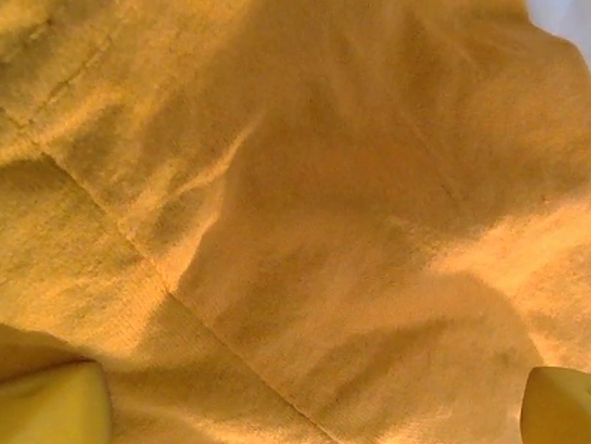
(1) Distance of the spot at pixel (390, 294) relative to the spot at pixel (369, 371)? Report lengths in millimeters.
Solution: 16 millimetres
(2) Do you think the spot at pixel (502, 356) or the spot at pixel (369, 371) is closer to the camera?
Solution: the spot at pixel (369, 371)
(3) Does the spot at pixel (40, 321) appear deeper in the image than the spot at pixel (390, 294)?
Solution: no
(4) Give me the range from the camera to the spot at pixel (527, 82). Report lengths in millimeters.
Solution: 119 millimetres
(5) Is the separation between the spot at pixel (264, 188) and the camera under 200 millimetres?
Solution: yes
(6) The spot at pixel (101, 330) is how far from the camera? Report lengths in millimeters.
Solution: 88 millimetres
